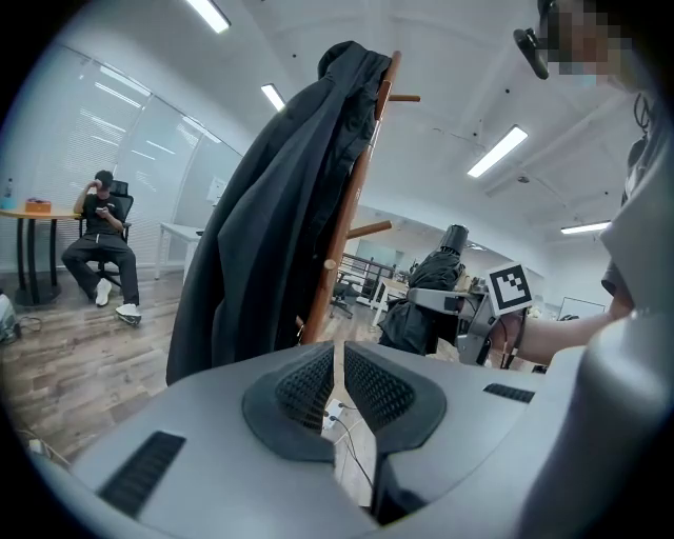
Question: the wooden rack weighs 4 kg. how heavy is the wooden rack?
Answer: the wooden rack weighs 4 kg.

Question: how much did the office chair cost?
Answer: can't tell from the photo

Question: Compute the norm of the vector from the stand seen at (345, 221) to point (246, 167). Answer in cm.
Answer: 19.3 cm

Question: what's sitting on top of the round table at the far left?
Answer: it's a small orange box or container.

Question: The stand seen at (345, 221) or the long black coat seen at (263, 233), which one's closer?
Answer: the long black coat

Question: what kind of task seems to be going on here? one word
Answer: hanging

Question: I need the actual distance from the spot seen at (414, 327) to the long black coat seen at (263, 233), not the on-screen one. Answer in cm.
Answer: 26.6 cm

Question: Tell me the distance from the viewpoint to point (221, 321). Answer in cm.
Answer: 17.3 cm

